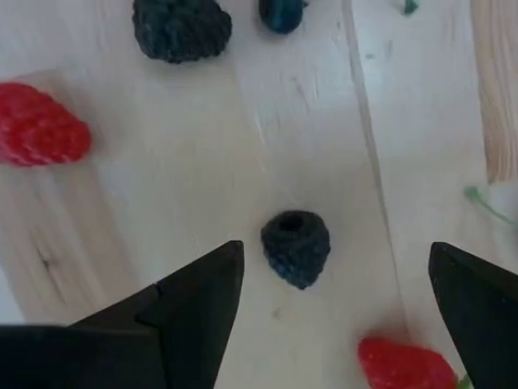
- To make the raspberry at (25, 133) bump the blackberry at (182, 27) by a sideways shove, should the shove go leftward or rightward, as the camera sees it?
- Rightward.
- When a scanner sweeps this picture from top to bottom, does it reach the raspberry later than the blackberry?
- Yes.
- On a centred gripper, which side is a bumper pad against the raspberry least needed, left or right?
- Right.
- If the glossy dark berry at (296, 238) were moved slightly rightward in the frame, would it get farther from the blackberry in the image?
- Yes.
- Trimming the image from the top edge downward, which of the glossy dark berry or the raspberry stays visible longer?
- The glossy dark berry.
